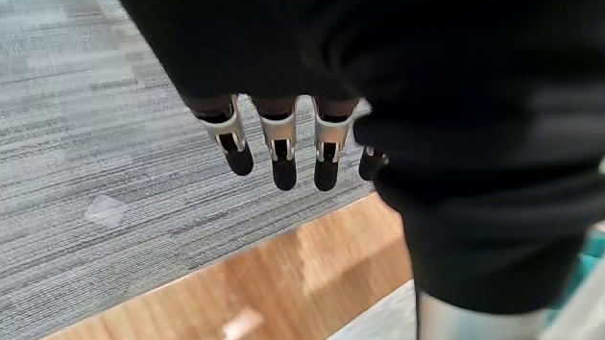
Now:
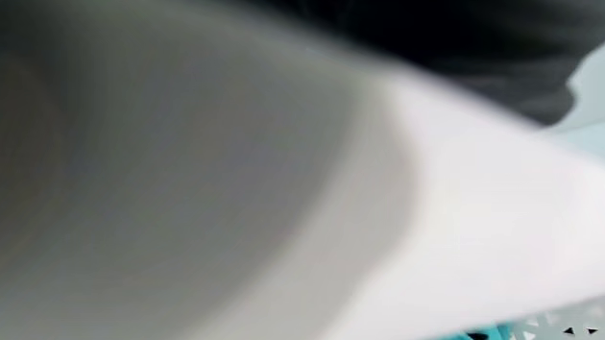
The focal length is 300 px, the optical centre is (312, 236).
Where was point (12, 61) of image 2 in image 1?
out of view
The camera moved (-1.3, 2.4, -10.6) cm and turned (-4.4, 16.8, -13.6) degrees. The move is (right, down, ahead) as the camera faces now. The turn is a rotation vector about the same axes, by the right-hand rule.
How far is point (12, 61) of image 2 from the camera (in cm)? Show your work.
In image 1: out of view, so can't triangulate
Estimated depth: about 7.1 cm
